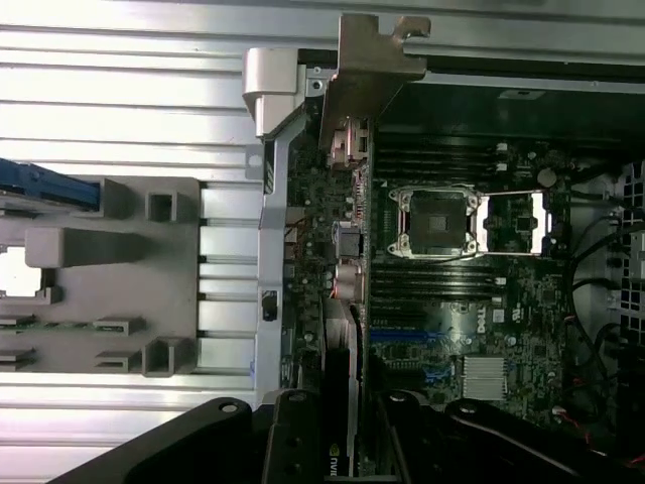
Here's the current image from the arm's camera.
For pixel (488, 114) versus the socket latch at (472, 216), closer to the camera is pixel (488, 114).
The vector from the socket latch at (472, 216) to pixel (468, 254) has a length of 4 centimeters.
The Euclidean distance from pixel (336, 16) to pixel (430, 237) measures 26 centimeters.
The depth of pixel (239, 52) is 42 centimeters.
Going straight from pixel (131, 65) to pixel (408, 205) covers 33 centimeters.
Taking depth into account, pixel (239, 52) and pixel (488, 114) are 26 centimeters apart.
The photo places pixel (131, 65) at a depth of 42 centimeters.
